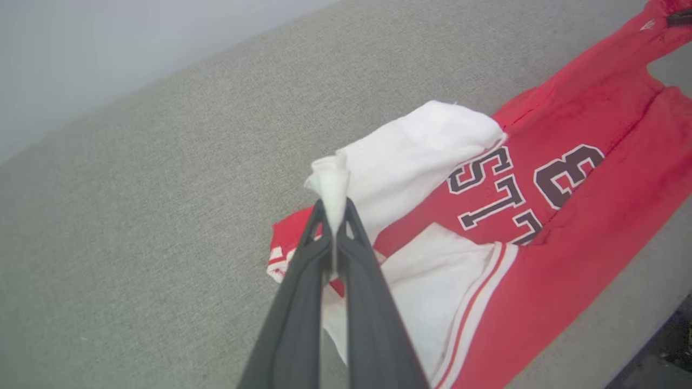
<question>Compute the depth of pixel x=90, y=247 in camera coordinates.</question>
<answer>22.9cm</answer>
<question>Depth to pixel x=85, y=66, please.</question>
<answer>40.7cm</answer>
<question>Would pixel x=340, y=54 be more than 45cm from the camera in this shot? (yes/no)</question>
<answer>no</answer>
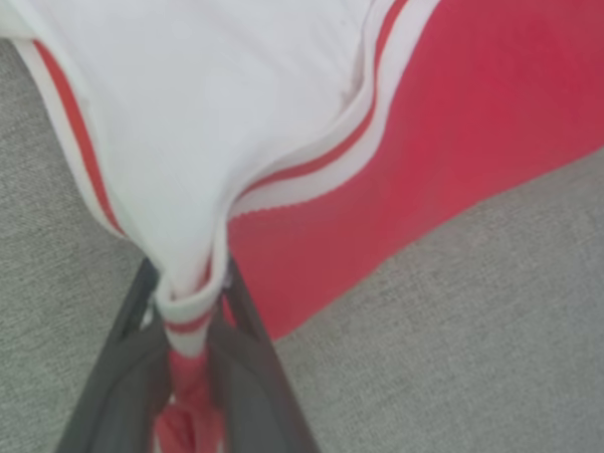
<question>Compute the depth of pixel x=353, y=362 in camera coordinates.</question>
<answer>16.6cm</answer>
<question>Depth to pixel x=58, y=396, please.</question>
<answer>13.4cm</answer>
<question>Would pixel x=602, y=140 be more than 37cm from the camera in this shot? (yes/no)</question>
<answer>no</answer>
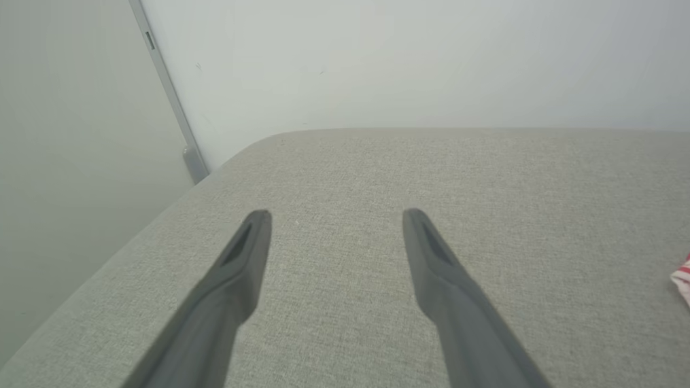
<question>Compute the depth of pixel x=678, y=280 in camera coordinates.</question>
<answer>19.1cm</answer>
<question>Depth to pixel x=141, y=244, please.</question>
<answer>35.2cm</answer>
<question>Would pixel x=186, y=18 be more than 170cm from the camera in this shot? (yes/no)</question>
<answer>no</answer>
